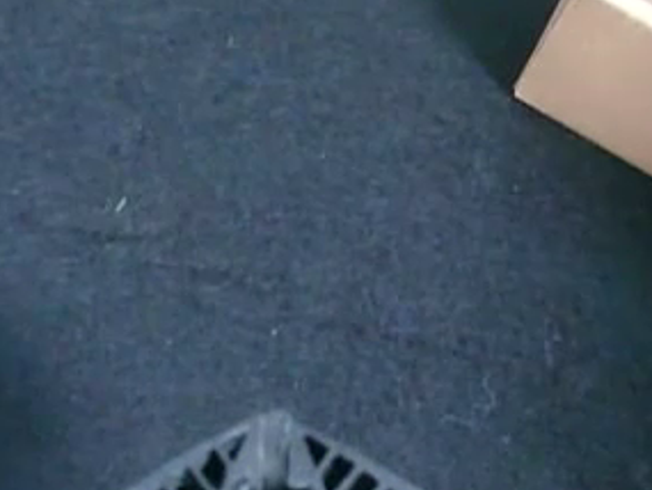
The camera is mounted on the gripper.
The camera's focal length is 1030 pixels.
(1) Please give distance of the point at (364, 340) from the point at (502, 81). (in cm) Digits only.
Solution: 10.4
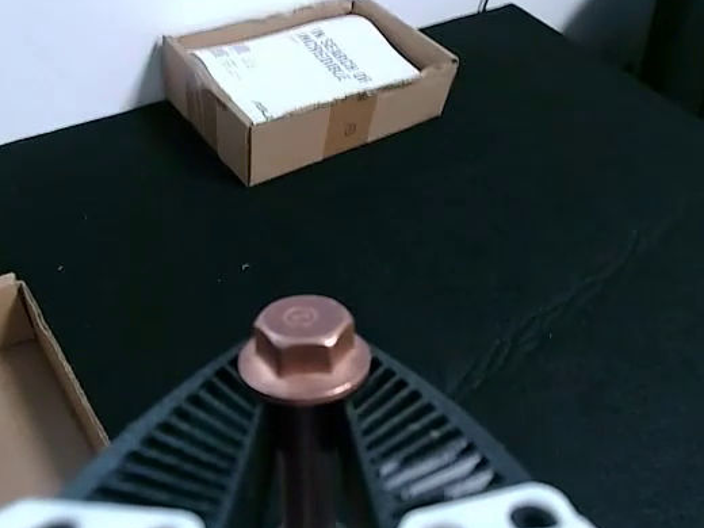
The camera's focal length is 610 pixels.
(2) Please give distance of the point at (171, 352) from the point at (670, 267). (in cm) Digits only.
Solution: 35.5
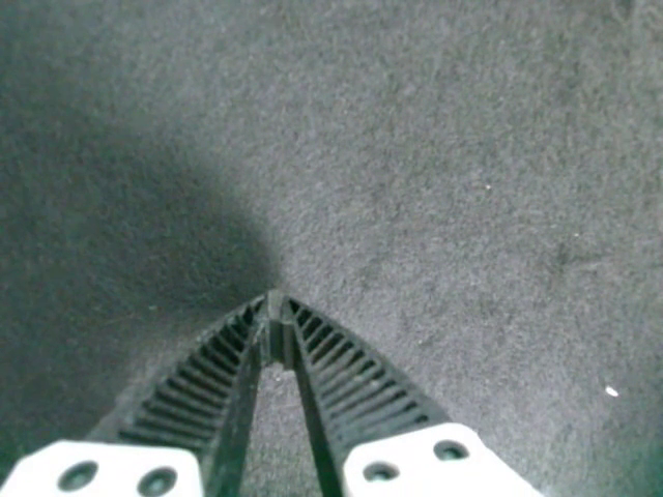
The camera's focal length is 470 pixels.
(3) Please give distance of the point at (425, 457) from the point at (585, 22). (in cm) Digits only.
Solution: 14.7
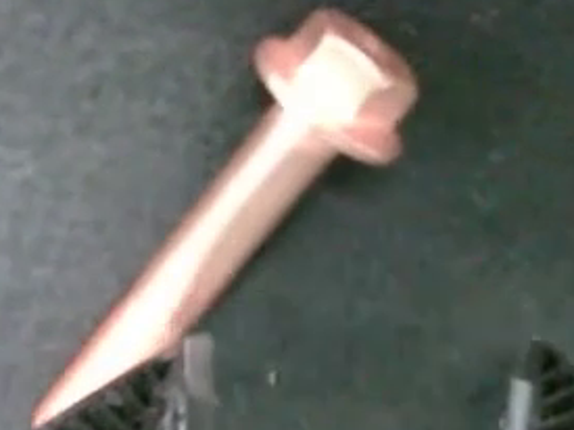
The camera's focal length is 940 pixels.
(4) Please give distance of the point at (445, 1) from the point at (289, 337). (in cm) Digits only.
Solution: 5.6
